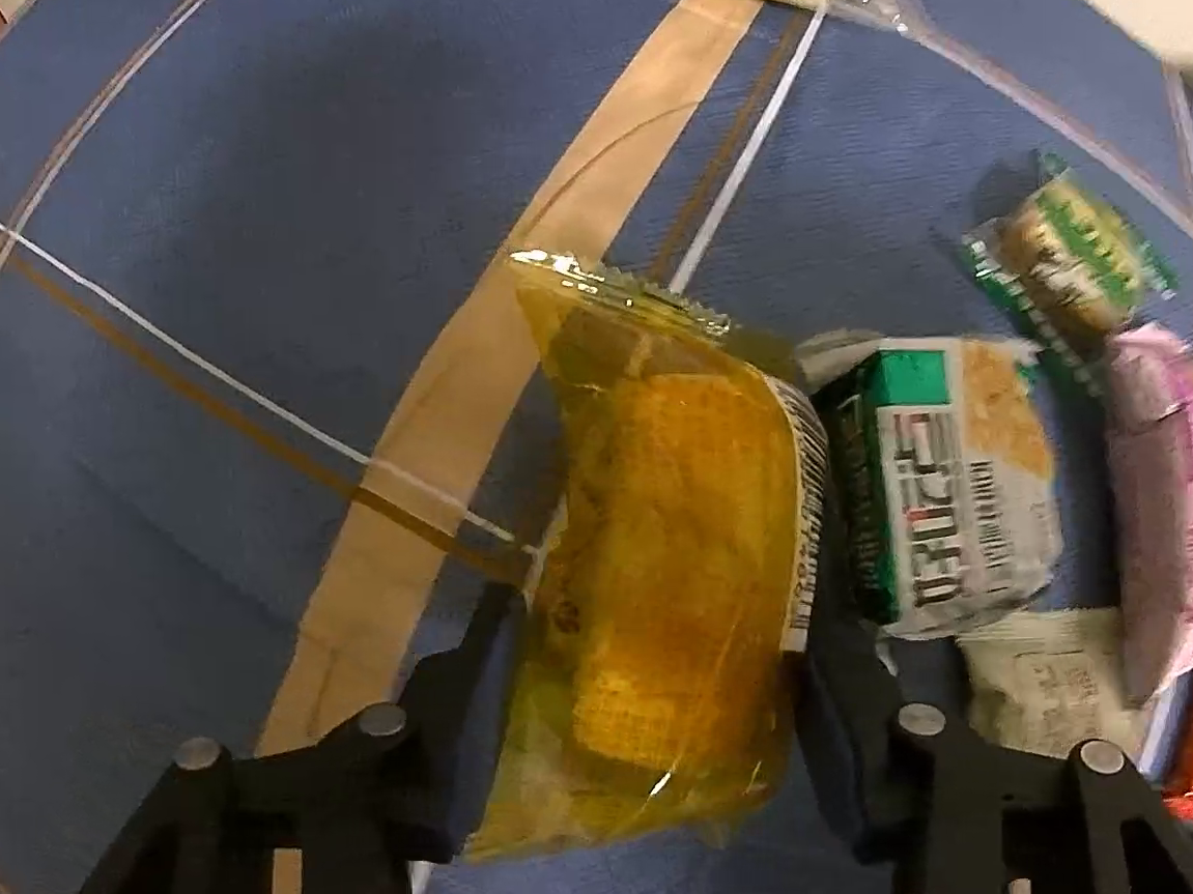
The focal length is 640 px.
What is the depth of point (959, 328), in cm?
16.1
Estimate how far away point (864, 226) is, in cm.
16.5
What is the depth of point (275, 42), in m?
0.163
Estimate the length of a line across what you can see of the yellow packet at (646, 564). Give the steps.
True size ≈ 4.5 cm
Opposite edges: (546, 557), (812, 576)
Apparent size = √((812 − 546)² + (576 − 557)²) = 267 px
